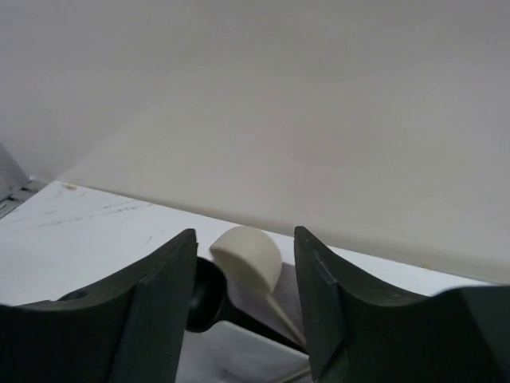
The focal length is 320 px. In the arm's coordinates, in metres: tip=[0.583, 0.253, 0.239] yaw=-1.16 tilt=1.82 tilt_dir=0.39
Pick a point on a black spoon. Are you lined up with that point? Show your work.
Black spoon: at (205, 298)
Going straight down, the gripper lands at: (263, 334)
Offset right in the picture ~ -0.036 m
Offset up in the picture ~ 0.017 m
Picture right, in the arm's axes = (cos(yaw), sin(yaw)) = (cos(-1.16), sin(-1.16)) = (0.399, -0.917)
Picture up, in the arm's axes = (-sin(yaw), cos(yaw)) = (0.917, 0.399)
Move = offset right * picture right + offset up * picture up = -0.036 * (0.399, -0.917) + 0.017 * (0.917, 0.399) = (0.001, 0.040) m
New position = tip + move = (0.583, 0.253) + (0.001, 0.040) = (0.584, 0.293) m
Length of the move = sqrt(0.001**2 + 0.040**2) = 0.040 m
Lined up (within 0.02 m)? 0.040 >= 0.02, so no
